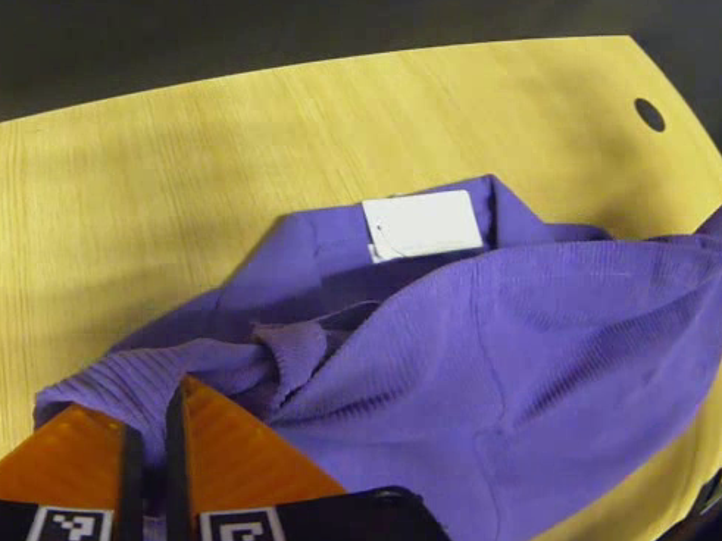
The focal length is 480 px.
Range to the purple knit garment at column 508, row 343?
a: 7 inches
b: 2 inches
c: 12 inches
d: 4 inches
c
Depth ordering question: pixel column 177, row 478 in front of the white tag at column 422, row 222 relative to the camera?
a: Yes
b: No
a
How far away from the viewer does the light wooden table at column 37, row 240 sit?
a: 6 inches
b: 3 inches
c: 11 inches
c
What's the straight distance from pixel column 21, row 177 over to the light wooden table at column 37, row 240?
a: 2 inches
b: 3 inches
b
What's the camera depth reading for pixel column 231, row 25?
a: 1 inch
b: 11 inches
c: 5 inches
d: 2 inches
b
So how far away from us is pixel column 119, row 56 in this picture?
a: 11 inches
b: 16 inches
a
